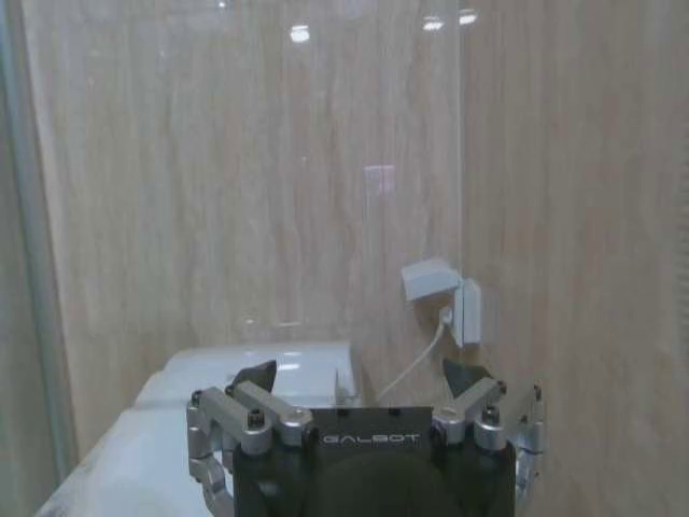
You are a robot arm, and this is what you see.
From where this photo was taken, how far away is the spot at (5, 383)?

The spot at (5, 383) sits 84.1 centimeters from the camera.

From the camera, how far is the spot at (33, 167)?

Measured from the camera, the spot at (33, 167) is 87.5 centimeters away.

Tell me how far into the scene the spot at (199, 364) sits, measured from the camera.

The estimated depth of the spot at (199, 364) from the camera is 72.8 centimeters.

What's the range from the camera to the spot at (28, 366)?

Along the camera's viewing axis, the spot at (28, 366) is 88.6 centimeters out.

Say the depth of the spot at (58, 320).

The camera sees the spot at (58, 320) at a depth of 92.0 centimeters.

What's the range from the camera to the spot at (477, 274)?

The spot at (477, 274) is at a depth of 73.5 centimeters.

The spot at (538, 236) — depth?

The depth of the spot at (538, 236) is 47.7 centimeters.

